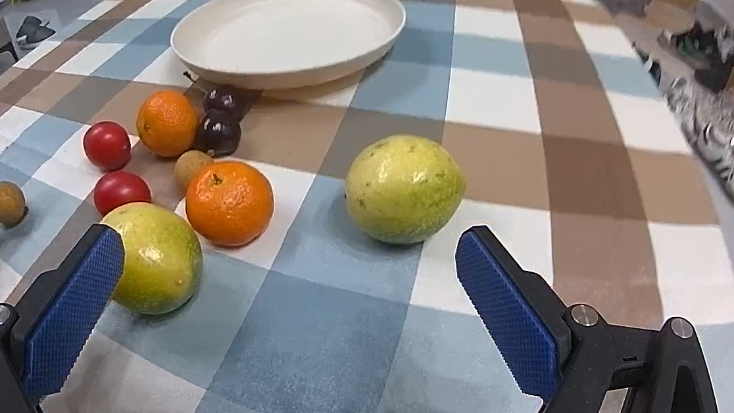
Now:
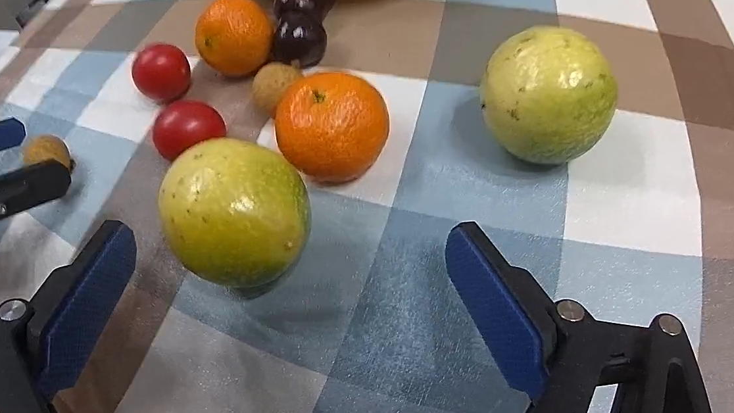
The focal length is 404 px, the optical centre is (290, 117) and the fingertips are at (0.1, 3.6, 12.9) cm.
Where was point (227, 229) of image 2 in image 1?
[136, 265]
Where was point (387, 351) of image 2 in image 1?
[253, 375]
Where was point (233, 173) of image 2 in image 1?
[145, 226]
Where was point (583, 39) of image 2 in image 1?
[429, 146]
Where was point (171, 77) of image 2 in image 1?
[114, 151]
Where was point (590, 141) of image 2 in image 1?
[431, 226]
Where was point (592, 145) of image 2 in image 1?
[435, 229]
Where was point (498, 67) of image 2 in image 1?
[356, 165]
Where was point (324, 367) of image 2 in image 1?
[203, 382]
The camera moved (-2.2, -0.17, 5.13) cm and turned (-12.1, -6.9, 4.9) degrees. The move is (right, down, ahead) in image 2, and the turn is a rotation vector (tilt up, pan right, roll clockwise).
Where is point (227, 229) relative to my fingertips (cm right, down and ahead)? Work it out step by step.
Match in image 1: (136, 265)
Lens distortion: too large to triangulate
Estimated depth ≈ 11.8 cm
Right of the camera = (x - centre x) × depth / focal length = (227 - 290) × 11.8 / 404 = -1.8 cm
Down from the camera = (y - centre y) × depth / focal length = (229 - 117) × 11.8 / 404 = 3.3 cm
From the fingertips = (right, down, depth) - fingertips = (-1.8, 3.3, 11.8) - (0.1, 3.6, 12.9) = (-1.9, -0.3, -1.1) cm
Is that point where the fingertips would close? maybe
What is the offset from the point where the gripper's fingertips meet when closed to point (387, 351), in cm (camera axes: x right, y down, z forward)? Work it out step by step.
Match in image 1: (253, 375)
Lens distortion: too large to triangulate
Estimated depth ≈ 12.0 cm
Right of the camera ≈ 3.3 cm
Down from the camera ≈ 8.1 cm
From the fingertips = (right, down, depth) - fingertips = (3.3, 8.1, 12.0) - (0.1, 3.6, 12.9) = (3.2, 4.5, -0.9) cm
Is that point where the fingertips would close? no
